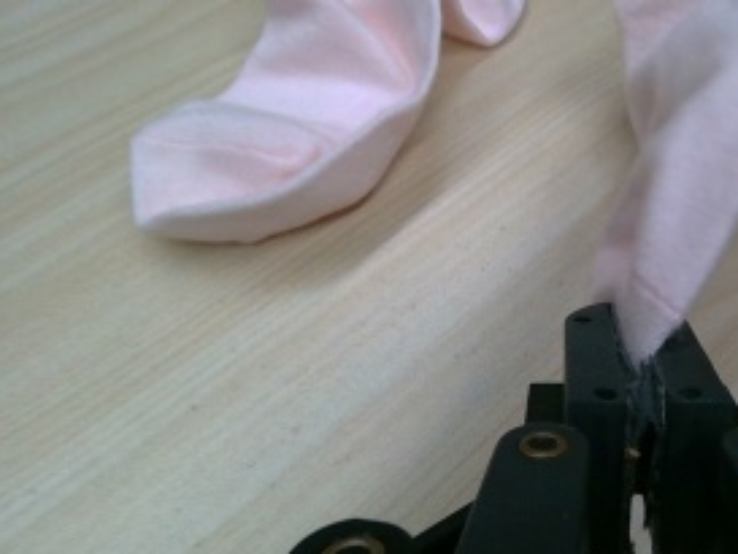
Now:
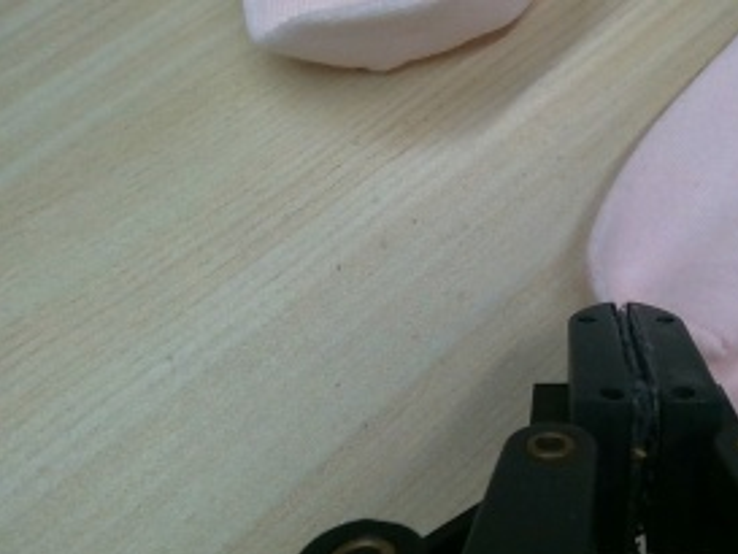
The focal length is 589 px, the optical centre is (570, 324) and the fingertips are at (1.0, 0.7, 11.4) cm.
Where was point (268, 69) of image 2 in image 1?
[153, 245]
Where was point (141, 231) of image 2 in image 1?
[26, 382]
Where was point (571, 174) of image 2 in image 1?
[401, 322]
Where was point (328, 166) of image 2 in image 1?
[196, 321]
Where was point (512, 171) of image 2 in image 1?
[351, 321]
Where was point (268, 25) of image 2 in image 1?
[150, 214]
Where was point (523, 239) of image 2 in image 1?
[356, 376]
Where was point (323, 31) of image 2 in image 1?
[191, 220]
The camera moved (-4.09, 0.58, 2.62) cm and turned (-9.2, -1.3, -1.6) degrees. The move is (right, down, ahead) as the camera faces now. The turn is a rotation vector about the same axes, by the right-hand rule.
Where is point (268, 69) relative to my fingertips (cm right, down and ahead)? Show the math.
In image 1: (153, 245)
Lens distortion: small
With the camera's turn undone = (153, 245) rotated by (9.2, 1.3, 1.6) degrees = (162, 136)
Shift in x = 162 - 268 = -106 px
Pixels from centre = 162 - 570 = -408 px
Depth = (focal length · move right - pixels from centre · move ahead) / shift = (589 · (-4.09) - (-408) · 2.62) / (-106) = (-2409.01 - (-1068.96)) / (-106) = -1340.05 / (-106) = 12.6 cm
Right of the camera = (x - centre x) · depth / focal length = (268 - 570) · 12.6 / 589 = -6.5 cm
Down from the camera = (y - centre y) · depth / focal length = (69 - 324) · 12.6 / 589 = -5.5 cm
From the fingertips = (right, down, depth) - fingertips = (-6.5, -5.5, 12.6) - (1.0, 0.7, 11.4) = (-7.5, -6.2, 1.2) cm
Between the fingers? no
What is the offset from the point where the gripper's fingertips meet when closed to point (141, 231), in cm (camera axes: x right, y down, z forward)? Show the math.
In image 1: (26, 382)
Lens distortion: small
With the camera's turn undone = (26, 382) rotated by (9.2, 1.3, 1.6) degrees = (51, 272)
Shift in x = 51 - 141 = -90 px
Pixels from centre = 51 - 570 = -519 px
Depth = (focal length · move right - pixels from centre · move ahead) / shift = (589 · (-4.09) - (-519) · 2.62) / (-90) = (-2409.01 - (-1359.78)) / (-90) = -1049.23 / (-90) = 11.7 cm
Right of the camera = (x - centre x) · depth / focal length = (141 - 570) · 11.7 / 589 = -8.5 cm
Down from the camera = (y - centre y) · depth / focal length = (231 - 324) · 11.7 / 589 = -1.8 cm
From the fingertips = (right, down, depth) - fingertips = (-8.5, -1.8, 11.7) - (1.0, 0.7, 11.4) = (-9.5, -2.5, 0.3) cm
Between the fingers? no
